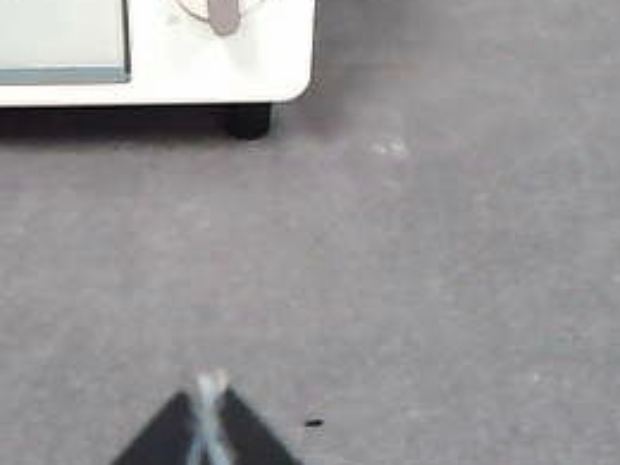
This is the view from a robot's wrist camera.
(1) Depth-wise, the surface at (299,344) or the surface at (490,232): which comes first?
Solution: The surface at (299,344).
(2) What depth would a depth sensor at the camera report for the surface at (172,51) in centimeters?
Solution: Roughly 36.8 cm.
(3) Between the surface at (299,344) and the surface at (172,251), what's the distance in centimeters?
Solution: Roughly 6.0 cm.
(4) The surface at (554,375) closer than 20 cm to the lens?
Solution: No.
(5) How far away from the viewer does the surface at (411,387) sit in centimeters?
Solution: Roughly 30.8 cm.
